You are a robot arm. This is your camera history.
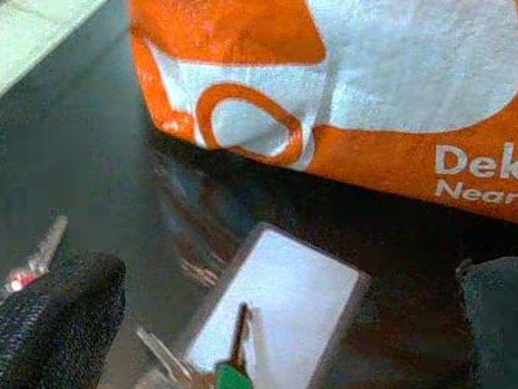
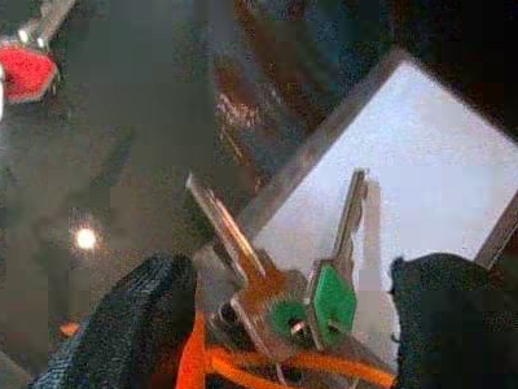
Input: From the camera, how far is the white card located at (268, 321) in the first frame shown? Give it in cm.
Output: 23.1cm
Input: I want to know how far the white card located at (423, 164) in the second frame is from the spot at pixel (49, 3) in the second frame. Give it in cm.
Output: 11.8cm
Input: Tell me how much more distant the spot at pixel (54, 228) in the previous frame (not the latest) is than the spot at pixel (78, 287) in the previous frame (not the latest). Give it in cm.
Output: 17.4cm
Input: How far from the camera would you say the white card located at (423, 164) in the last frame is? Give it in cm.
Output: 15.2cm
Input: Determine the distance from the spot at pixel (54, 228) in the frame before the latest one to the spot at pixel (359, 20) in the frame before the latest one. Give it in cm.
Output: 17.1cm
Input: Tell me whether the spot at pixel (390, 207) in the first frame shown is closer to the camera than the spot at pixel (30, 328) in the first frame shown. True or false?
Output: false
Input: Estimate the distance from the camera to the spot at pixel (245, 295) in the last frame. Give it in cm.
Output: 12.5cm
